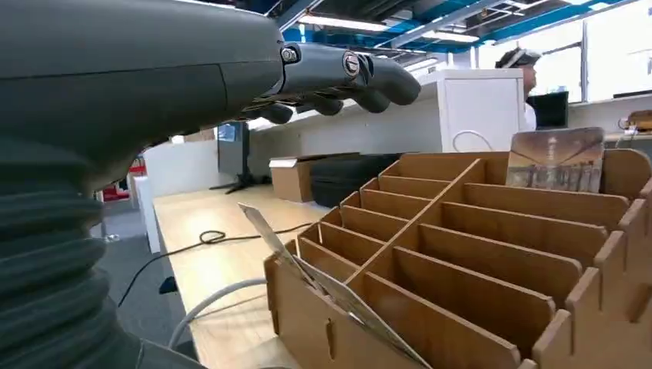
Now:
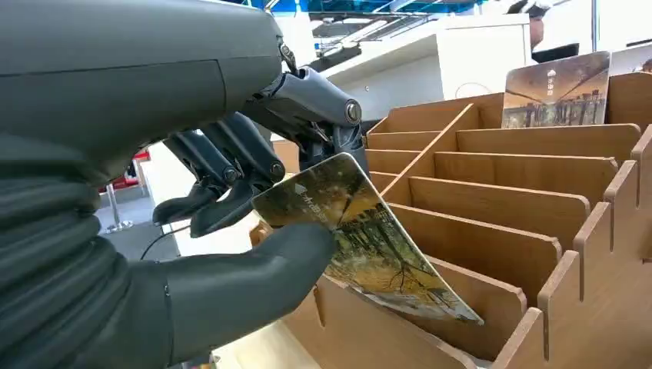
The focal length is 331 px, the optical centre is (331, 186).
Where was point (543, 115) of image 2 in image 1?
[544, 177]
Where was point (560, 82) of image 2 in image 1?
[560, 150]
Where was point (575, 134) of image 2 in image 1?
[572, 200]
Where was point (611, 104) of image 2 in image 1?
[605, 175]
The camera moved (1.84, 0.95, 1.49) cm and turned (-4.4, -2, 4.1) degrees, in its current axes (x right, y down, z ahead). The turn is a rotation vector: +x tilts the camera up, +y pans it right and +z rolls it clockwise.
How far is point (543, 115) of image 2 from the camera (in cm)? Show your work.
Match in image 1: (544, 177)
Lens distortion: small
Corrected for the turn = (544, 177) rotated by (4.4, 2, -4.1) degrees = (560, 135)
Disparity in y = 135 − 115 = 20 px
Pixels from centre = 135 − 186 = -51 px
Depth = (focal length × move down − pixels from centre × move ahead) ÷ disparity = (331 × 0.95 − (-51) × 1.49) ÷ 20 = (314.45 − (-75.99)) ÷ 20 = 390.44 ÷ 20 = 19.5 cm
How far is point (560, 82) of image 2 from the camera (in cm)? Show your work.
Match in image 1: (560, 150)
Lens distortion: small
Corrected for the turn = (560, 150) rotated by (4.4, 2, -4.1) degrees = (577, 105)
Disparity in y = 105 − 82 = 23 px
Pixels from centre = 105 − 186 = -81 px
Depth = (focal length × move down − pixels from centre × move ahead) ÷ disparity = (331 × 0.95 − (-81) × 1.49) ÷ 23 = (314.45 − (-120.69)) ÷ 23 = 435.14 ÷ 23 = 18.9 cm
